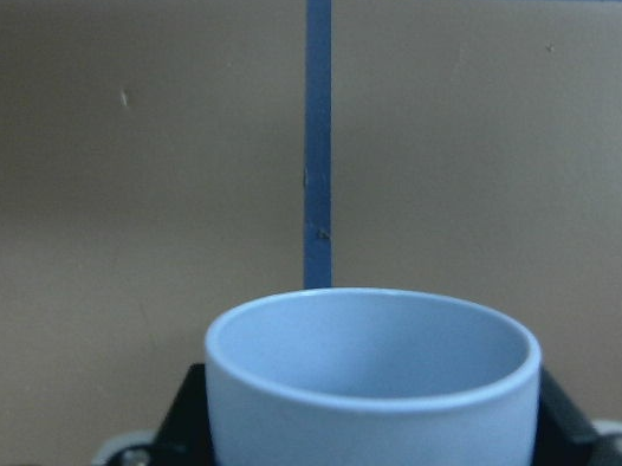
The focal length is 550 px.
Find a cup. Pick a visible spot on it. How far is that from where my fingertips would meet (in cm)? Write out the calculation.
Where the fingertips would meet: pixel (361, 381), depth ≈ 16.0 cm
Cup: pixel (324, 376), depth ≈ 15.6 cm
Ahead = object depth - fingertip depth = 15.6 - 16.0 = -0.4 cm
Right of the fingertips ≈ -1.1 cm
Down from the fingertips ≈ -0.3 cm
Total distance = √(ahead² + right² + down²) = √((-0.4)² + (-1.1)² + (-0.3)²) = 1.2 cm
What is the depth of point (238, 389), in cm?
11.5
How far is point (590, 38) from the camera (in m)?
0.218
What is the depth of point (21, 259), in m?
0.194
